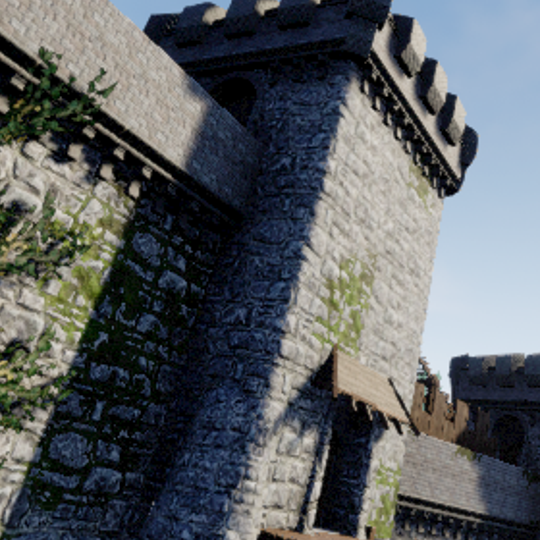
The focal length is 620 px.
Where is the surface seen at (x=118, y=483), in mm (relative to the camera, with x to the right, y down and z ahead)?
(-3598, 5069, 17304)

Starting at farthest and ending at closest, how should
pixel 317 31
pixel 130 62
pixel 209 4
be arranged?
pixel 209 4, pixel 317 31, pixel 130 62

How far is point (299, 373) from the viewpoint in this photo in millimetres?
18149

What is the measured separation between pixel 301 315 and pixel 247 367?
203 cm

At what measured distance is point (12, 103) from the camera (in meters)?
13.7

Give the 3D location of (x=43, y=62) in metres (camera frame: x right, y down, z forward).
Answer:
(-4.90, -4.63, 13.69)

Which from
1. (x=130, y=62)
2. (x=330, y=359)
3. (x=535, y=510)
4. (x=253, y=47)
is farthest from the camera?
(x=535, y=510)

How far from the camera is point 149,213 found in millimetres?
17235

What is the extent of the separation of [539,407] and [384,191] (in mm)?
21889

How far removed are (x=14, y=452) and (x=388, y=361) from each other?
1246 centimetres

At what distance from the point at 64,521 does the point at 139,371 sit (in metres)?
3.56

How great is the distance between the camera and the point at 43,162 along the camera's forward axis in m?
14.6

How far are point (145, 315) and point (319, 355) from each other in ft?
16.8

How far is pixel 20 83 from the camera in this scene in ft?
44.4

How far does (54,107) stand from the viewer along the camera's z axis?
14.3 m

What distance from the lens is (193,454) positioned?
17.1m

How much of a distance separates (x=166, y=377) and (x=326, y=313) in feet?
15.9

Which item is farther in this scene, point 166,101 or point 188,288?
point 188,288

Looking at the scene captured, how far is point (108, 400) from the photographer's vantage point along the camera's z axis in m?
16.8

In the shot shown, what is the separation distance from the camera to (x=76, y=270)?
51.3 ft

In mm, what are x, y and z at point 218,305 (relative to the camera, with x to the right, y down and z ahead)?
(-1370, 869, 18879)

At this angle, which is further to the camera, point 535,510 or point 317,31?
point 535,510

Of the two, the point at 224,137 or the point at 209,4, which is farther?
the point at 209,4
